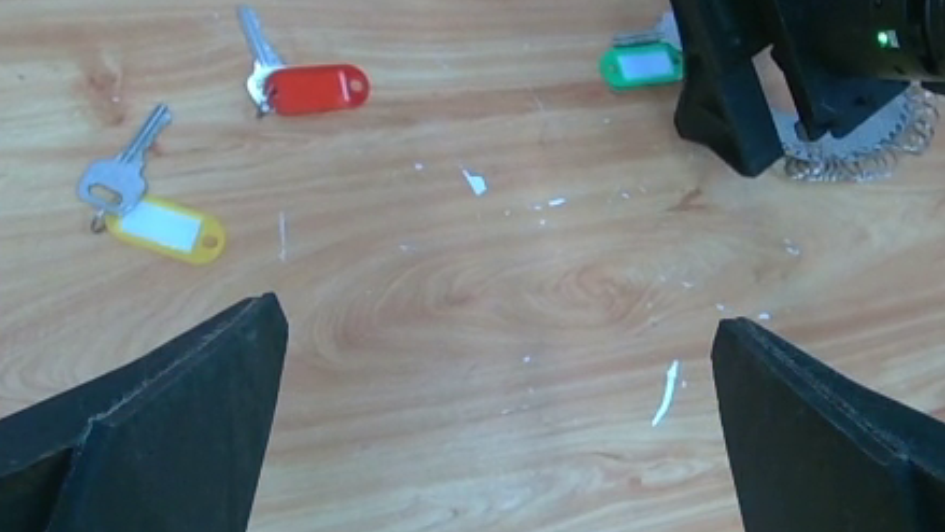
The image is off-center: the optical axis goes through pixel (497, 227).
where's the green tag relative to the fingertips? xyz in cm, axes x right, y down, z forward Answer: (8.2, -10.4, 28.9)
